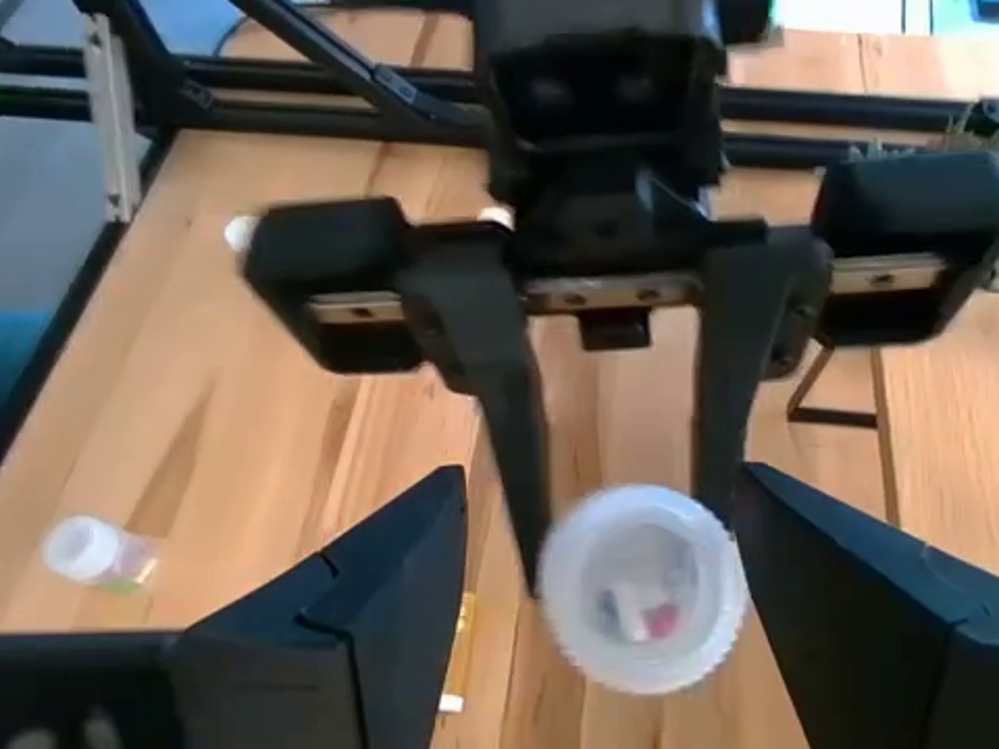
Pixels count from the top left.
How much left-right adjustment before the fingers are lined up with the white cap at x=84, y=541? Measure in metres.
0.266 metres to the left
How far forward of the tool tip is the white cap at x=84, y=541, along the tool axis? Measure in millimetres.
215 millimetres
